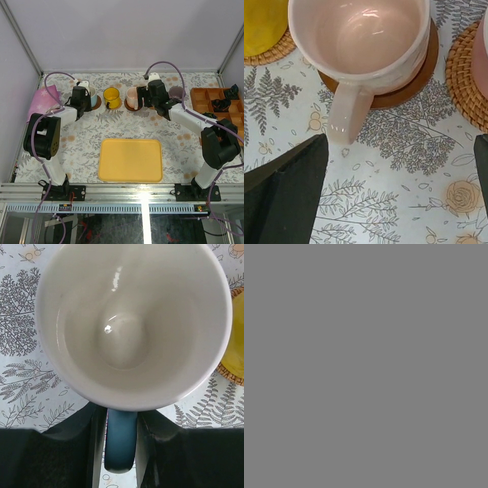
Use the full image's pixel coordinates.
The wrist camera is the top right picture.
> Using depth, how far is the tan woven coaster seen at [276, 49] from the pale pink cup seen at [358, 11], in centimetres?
8.3
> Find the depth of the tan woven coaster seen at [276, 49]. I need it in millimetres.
297
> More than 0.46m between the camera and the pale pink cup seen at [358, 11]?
no
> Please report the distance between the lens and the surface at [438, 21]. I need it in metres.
0.279
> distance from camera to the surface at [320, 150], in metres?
0.143
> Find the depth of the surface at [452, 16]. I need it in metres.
0.278
